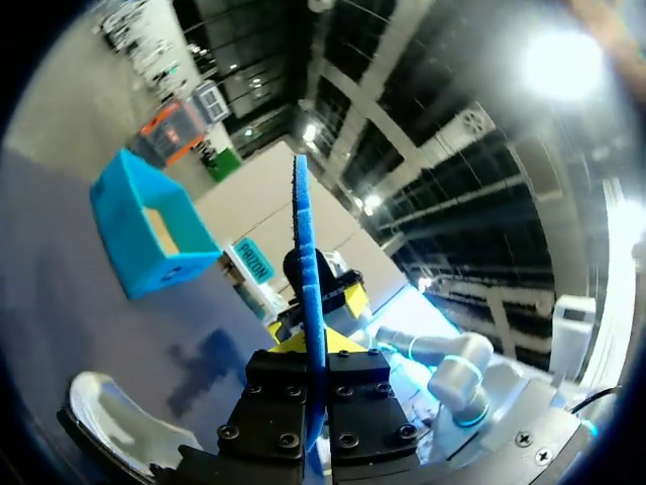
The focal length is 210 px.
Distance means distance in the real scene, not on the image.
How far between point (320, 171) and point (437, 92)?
512.1 centimetres

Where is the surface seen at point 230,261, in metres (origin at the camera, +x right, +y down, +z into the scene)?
(-0.776, 0.116, 1.715)

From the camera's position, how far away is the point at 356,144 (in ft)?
18.913

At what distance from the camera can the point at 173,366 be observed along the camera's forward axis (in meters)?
0.292

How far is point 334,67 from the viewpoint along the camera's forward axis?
413.4 centimetres

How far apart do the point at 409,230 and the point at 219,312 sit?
661.1cm

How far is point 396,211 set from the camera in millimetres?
6379

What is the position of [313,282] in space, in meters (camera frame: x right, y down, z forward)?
(-0.003, 0.014, 0.085)

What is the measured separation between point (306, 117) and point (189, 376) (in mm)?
8171

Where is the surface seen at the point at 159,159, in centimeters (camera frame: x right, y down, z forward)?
(-229.0, -125.7, 219.8)

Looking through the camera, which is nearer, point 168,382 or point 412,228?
point 168,382

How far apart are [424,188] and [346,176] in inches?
119.26

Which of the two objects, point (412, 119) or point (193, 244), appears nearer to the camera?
point (193, 244)

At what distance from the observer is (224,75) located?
4.251 metres

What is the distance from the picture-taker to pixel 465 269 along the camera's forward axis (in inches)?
194.83

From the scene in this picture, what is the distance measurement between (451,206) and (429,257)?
2226 millimetres

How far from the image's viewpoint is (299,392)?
0.070 metres

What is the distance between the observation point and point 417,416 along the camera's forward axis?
200.2 centimetres

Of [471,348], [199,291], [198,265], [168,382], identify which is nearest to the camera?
[168,382]

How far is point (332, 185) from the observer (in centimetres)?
744.2

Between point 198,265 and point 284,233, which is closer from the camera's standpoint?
point 198,265

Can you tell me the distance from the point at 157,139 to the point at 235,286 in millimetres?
2299

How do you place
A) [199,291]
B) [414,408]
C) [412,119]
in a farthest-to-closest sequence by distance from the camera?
[412,119], [414,408], [199,291]
